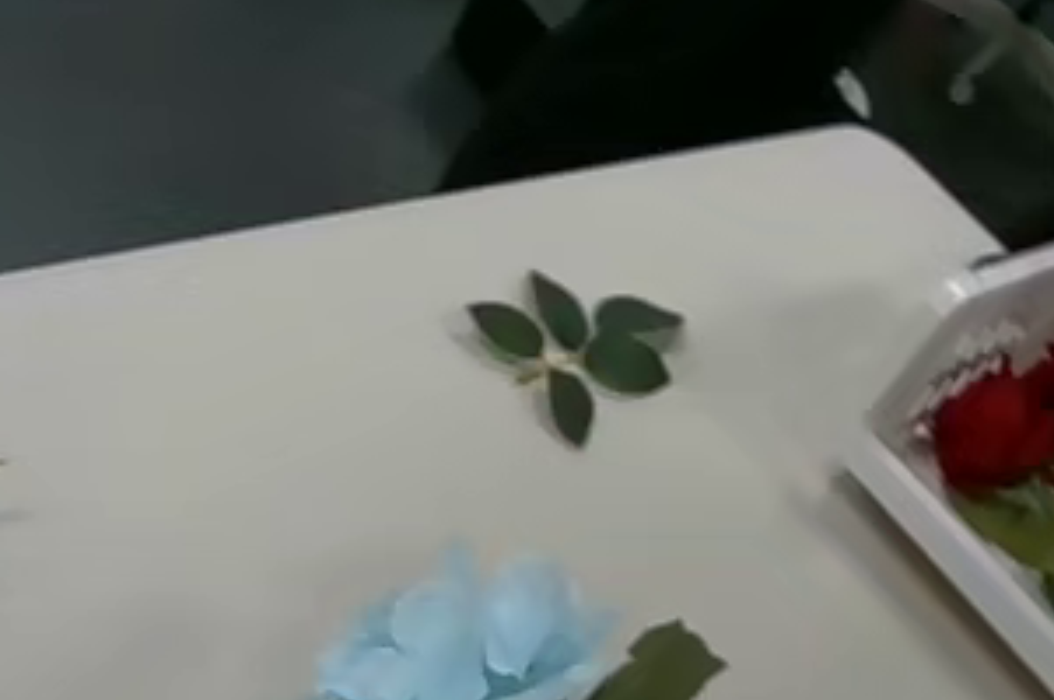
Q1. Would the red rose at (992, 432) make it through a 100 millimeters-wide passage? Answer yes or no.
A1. yes

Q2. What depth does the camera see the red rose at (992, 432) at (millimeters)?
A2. 763 millimeters

